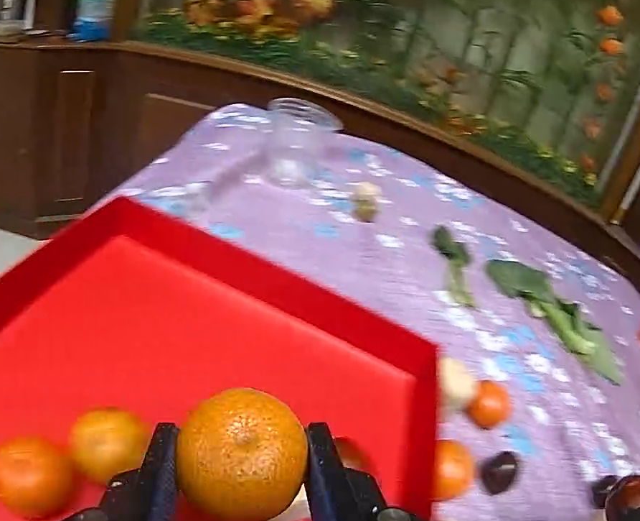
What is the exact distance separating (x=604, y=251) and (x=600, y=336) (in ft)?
4.013

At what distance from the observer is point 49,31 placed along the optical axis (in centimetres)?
114.3

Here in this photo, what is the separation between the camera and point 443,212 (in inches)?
24.06

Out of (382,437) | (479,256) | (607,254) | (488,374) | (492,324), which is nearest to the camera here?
(382,437)

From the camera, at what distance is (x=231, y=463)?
0.094m

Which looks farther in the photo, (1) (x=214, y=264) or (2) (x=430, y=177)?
(2) (x=430, y=177)

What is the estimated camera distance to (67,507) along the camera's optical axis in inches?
5.20

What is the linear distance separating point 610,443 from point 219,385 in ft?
1.159

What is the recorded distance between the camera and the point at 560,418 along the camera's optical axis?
1.036 feet

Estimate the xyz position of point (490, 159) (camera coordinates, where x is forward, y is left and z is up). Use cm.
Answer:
(134.9, -56.3, 33.6)

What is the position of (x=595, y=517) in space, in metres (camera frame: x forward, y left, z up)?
(0.234, -0.211, -0.170)

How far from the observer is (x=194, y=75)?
4.109 ft

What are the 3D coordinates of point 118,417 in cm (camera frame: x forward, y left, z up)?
(15.0, 7.7, -6.0)

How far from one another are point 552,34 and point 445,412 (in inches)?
59.15

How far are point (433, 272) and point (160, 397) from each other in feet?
1.021

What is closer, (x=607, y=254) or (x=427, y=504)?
(x=427, y=504)

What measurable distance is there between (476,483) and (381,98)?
4.238 ft

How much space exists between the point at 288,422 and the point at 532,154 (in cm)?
157.5

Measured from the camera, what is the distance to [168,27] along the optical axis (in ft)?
4.051

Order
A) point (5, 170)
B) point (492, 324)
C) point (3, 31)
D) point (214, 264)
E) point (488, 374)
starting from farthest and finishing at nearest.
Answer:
point (5, 170) → point (3, 31) → point (492, 324) → point (488, 374) → point (214, 264)

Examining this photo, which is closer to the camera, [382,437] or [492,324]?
[382,437]

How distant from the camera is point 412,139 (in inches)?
52.81

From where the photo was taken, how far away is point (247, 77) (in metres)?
1.259
